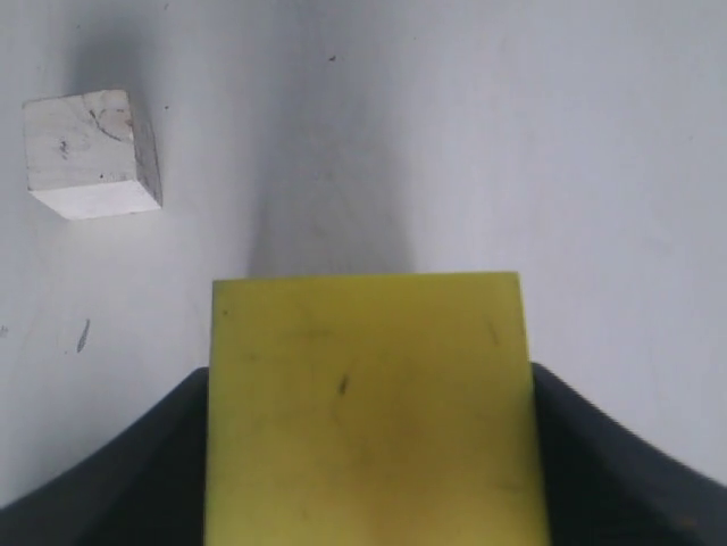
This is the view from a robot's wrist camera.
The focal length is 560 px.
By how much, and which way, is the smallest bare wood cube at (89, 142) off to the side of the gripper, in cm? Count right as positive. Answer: -10.8
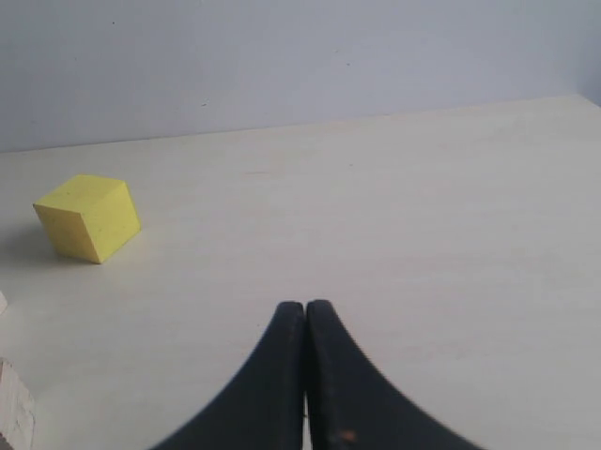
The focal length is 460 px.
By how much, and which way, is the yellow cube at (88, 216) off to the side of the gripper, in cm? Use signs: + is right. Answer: -18.9
